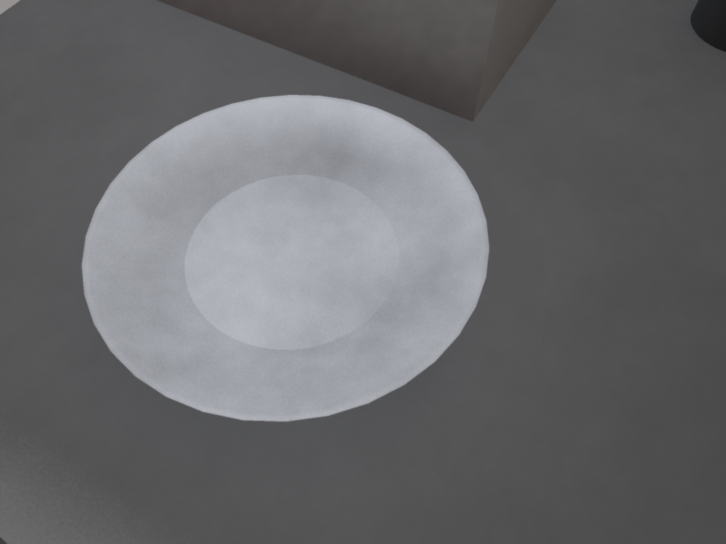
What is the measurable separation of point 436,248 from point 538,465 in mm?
101

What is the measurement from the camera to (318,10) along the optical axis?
0.336 metres

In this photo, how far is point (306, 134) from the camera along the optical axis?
12.30 inches

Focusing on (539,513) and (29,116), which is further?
(29,116)

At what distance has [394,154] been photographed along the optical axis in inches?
11.90

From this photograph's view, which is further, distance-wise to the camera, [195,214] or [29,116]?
[29,116]

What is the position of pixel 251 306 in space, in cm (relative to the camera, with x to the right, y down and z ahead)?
(-4.9, 1.5, 26.6)

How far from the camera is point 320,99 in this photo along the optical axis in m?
0.313

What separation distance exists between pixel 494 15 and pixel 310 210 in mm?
127

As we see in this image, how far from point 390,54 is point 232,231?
135 mm

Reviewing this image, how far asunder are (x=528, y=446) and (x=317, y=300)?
107mm

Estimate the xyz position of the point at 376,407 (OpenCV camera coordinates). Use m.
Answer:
(0.006, 0.055, 0.245)

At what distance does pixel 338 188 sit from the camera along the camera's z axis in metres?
0.305

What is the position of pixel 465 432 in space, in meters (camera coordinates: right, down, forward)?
(0.041, 0.064, 0.240)

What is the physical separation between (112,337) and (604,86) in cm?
30.2

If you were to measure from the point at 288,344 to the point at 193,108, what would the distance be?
165mm

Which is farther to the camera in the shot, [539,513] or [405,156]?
[405,156]

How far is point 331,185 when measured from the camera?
0.306 meters

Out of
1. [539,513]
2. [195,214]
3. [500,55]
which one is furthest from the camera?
[500,55]

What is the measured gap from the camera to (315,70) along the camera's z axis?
0.362 m

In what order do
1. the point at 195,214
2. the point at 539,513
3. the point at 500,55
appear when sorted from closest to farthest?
the point at 539,513, the point at 195,214, the point at 500,55

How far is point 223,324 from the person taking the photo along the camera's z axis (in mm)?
261

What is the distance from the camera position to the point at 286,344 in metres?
0.256
